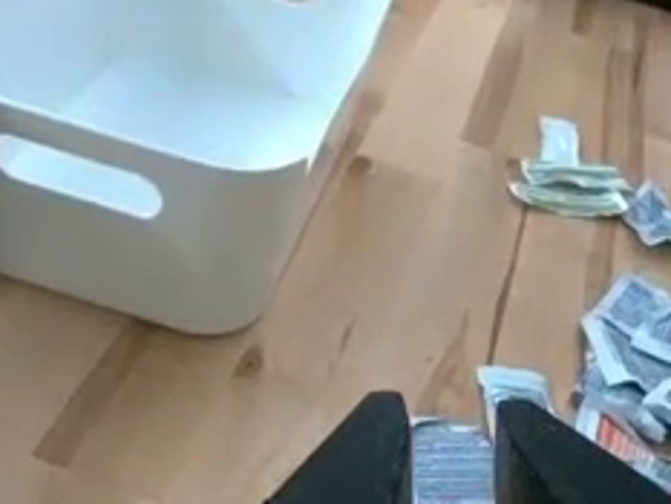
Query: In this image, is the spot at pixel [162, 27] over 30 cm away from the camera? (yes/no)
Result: Yes.
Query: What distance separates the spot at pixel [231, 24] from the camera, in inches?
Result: 18.7
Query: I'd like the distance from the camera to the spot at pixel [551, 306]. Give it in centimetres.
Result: 40.6
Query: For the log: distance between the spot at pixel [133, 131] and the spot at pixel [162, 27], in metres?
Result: 0.067
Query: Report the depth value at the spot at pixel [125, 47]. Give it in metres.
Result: 0.476
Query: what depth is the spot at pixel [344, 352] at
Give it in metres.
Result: 0.361
